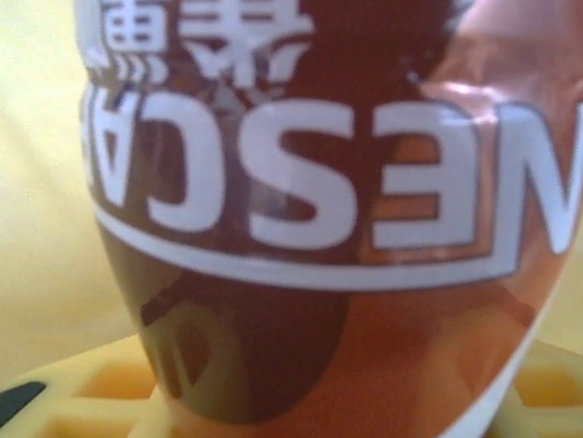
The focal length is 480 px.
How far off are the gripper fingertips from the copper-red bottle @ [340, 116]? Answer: The gap between the jaw tips and the copper-red bottle @ [340, 116] is about 61 millimetres.
